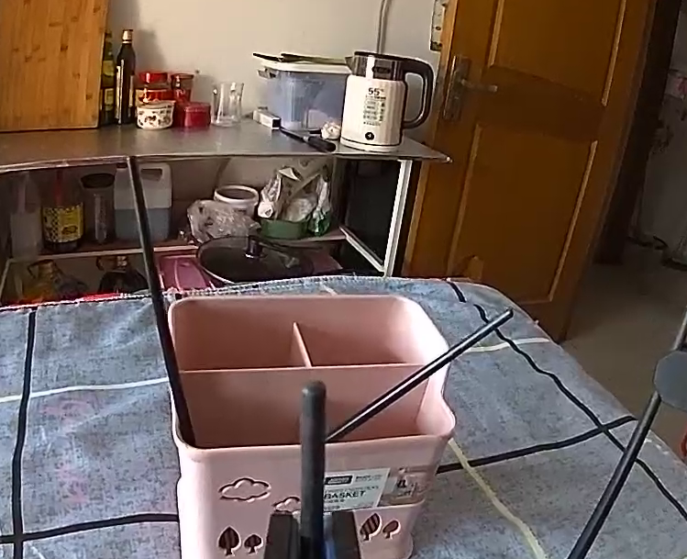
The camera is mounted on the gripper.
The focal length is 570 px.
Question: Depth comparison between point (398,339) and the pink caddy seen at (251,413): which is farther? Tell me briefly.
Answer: Comparing the pink caddy seen at (251,413) and point (398,339), the more distant object is point (398,339).

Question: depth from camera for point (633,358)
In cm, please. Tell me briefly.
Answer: The distance from the camera to point (633,358) is 219.0 centimetres.

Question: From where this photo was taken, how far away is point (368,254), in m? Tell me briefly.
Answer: The distance from the camera to point (368,254) is 1.601 metres.

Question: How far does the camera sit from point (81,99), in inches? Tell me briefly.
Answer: The range from the camera to point (81,99) is 52.4 inches.

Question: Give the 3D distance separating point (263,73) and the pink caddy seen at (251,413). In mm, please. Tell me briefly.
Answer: Point (263,73) and the pink caddy seen at (251,413) sit about 1351 millimetres from each other.

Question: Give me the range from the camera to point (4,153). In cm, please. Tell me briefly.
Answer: From the lens, point (4,153) is about 108.5 centimetres away.

